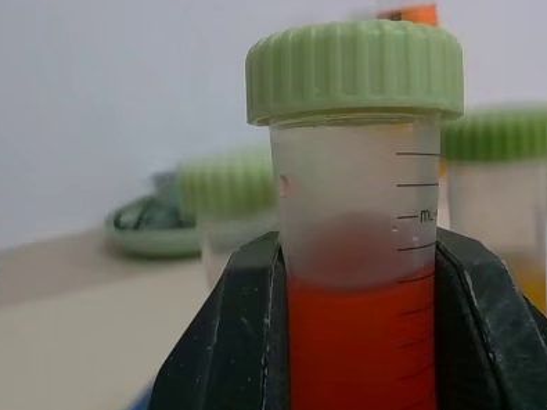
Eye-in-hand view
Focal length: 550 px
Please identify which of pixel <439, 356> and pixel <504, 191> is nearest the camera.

pixel <439, 356>

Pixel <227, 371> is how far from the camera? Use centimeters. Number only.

6.2

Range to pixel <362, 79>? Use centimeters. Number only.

6.8

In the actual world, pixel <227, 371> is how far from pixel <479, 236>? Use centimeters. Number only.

10.5

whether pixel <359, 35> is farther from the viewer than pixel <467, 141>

No

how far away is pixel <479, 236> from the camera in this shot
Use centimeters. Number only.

14.6

